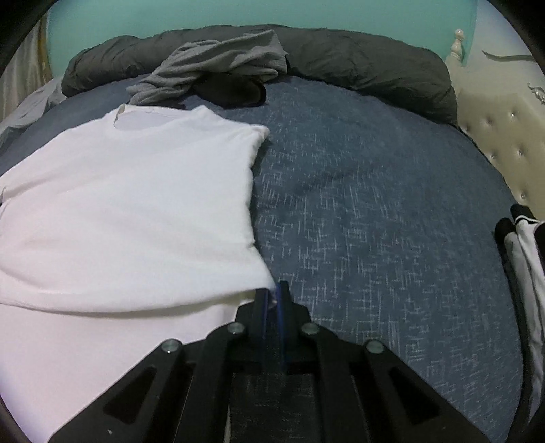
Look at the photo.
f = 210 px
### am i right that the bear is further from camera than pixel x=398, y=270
bear not visible

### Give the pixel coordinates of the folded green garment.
not found

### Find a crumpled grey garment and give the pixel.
x=211, y=68

